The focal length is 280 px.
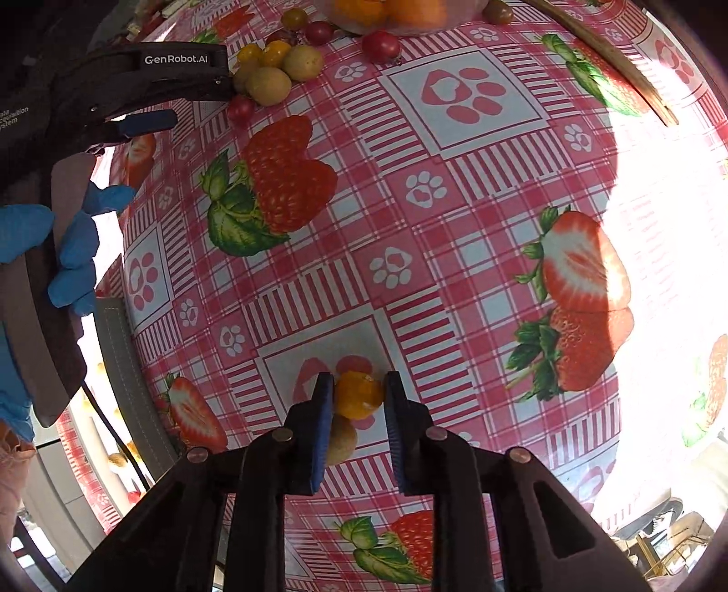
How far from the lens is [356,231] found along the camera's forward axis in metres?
0.127

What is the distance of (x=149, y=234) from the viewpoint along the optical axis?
0.168 meters

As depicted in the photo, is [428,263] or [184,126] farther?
[184,126]

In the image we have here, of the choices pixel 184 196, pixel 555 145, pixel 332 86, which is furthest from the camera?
pixel 184 196

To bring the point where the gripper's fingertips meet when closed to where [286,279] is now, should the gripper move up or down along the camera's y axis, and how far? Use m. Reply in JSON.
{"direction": "up", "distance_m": 0.052}

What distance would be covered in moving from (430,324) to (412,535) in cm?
13.1

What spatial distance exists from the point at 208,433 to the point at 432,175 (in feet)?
0.679

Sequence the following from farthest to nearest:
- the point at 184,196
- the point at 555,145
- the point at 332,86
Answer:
the point at 184,196 > the point at 332,86 > the point at 555,145

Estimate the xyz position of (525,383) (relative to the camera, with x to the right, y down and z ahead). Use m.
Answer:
(0.078, 0.034, 0.111)

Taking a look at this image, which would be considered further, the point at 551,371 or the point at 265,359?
the point at 265,359

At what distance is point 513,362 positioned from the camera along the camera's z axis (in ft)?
0.367

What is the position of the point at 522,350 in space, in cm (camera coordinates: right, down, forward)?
(7.5, 1.8, 11.1)

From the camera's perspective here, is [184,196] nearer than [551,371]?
No

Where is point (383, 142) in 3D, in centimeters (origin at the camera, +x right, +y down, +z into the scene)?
(1.3, -8.3, 12.1)

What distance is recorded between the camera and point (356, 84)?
0.122 m

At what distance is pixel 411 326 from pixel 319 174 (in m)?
0.088

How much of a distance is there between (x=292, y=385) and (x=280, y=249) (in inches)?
2.79

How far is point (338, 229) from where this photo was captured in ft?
0.424

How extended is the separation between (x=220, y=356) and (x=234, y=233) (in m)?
0.072

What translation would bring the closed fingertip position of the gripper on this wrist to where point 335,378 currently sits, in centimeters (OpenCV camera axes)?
(-1.2, -0.4, 0.5)

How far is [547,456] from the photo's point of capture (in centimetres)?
10.7

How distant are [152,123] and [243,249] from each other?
0.432 feet

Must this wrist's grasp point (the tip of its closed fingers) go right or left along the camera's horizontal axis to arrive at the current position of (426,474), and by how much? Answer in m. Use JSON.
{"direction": "right", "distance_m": 0.017}

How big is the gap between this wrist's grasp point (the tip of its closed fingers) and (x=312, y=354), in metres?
0.028

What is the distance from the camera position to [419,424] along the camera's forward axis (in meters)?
0.083

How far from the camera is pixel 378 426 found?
5.10 inches

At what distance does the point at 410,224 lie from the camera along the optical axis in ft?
0.396
